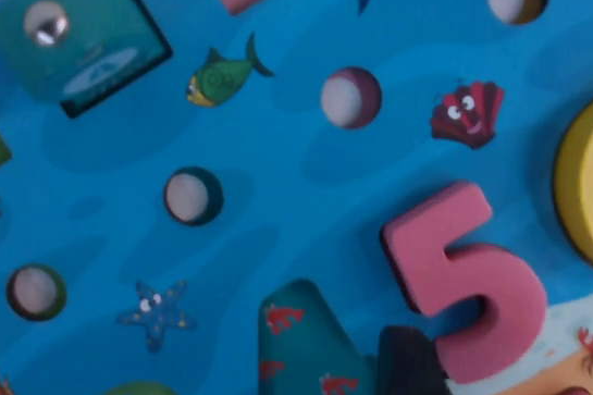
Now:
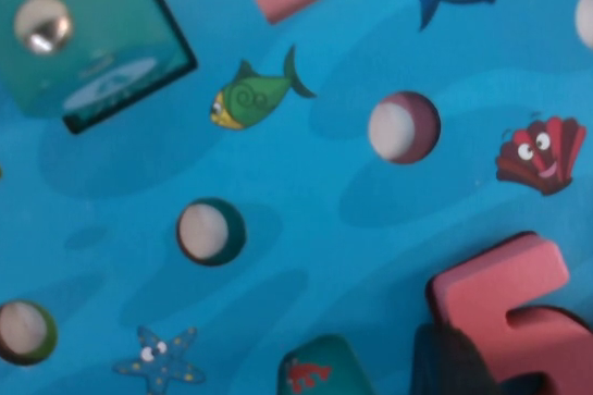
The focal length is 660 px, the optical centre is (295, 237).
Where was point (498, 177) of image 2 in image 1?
[433, 136]
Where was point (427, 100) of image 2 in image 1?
[369, 74]
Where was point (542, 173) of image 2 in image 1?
[469, 130]
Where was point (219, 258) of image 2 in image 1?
[201, 219]
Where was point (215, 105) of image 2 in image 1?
[190, 86]
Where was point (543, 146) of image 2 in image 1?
[468, 107]
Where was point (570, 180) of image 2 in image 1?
[493, 134]
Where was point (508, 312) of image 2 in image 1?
[446, 248]
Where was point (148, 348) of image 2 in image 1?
[145, 300]
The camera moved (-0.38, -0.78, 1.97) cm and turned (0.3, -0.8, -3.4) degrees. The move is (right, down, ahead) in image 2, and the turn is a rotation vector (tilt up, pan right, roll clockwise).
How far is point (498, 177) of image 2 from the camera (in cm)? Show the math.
In image 1: (433, 136)
Lens distortion: small
With the camera's turn undone = (433, 136) rotated by (-0.3, 0.8, 3.4) degrees = (448, 148)
Disparity in x = 448 - 498 = -50 px
Pixels from centre = 448 - 295 = 153 px
Depth = (focal length · move right - pixels from centre · move ahead) / disparity = (660 · (-0.38) - 153 · 1.97) / (-50) = (-250.8 - 301.41) / (-50) = -552.21 / (-50) = 11.0 cm
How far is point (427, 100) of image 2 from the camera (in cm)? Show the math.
In image 1: (369, 74)
Lens distortion: small
With the camera's turn undone = (369, 74) rotated by (-0.3, 0.8, 3.4) degrees = (388, 82)
Disparity in x = 388 - 427 = -39 px
Pixels from centre = 388 - 295 = 93 px
Depth = (focal length · move right - pixels from centre · move ahead) / disparity = (660 · (-0.38) - 93 · 1.97) / (-39) = (-250.8 - 183.21) / (-39) = -434.01 / (-39) = 11.1 cm
